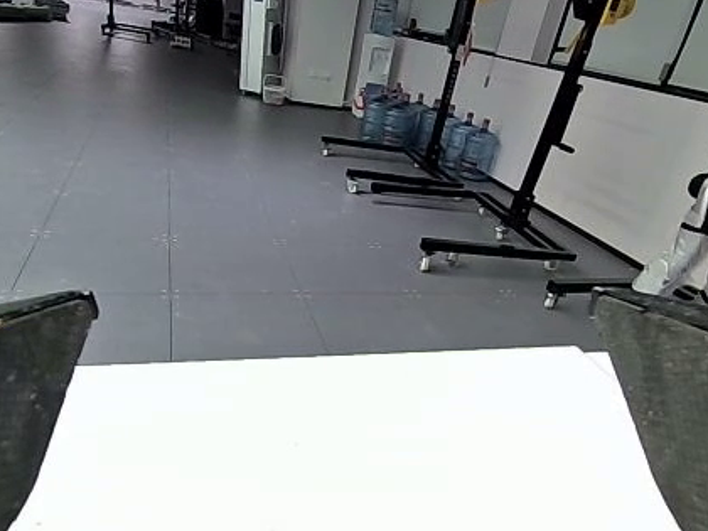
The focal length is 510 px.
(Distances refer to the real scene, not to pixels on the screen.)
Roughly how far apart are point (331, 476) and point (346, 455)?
21mm

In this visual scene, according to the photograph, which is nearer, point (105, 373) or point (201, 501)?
point (201, 501)

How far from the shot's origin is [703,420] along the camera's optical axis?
0.071 metres

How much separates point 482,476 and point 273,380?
0.548 feet

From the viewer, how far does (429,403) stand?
0.411 metres

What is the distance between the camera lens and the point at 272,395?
1.259 ft

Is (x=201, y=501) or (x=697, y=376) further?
(x=201, y=501)

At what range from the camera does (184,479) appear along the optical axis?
30.4 centimetres

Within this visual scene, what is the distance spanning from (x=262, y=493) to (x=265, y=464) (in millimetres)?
22

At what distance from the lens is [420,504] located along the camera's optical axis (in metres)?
0.324

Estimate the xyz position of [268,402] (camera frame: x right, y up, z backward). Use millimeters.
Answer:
(-64, -102, -378)

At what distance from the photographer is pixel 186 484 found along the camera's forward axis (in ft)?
0.992

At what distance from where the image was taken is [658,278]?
5.524 ft

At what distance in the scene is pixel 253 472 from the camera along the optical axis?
32.0 cm

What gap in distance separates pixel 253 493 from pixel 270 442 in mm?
42

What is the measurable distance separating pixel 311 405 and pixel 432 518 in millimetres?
116

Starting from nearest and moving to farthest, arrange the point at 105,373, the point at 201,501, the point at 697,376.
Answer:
1. the point at 697,376
2. the point at 201,501
3. the point at 105,373

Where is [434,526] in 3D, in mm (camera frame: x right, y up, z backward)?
(48, -159, -311)

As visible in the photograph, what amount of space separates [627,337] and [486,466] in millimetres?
306

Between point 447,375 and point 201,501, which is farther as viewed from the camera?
point 447,375

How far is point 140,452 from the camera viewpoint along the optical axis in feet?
1.034

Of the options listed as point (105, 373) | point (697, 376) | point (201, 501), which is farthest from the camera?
point (105, 373)

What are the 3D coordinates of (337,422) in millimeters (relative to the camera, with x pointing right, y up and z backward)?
(-12, -115, -372)
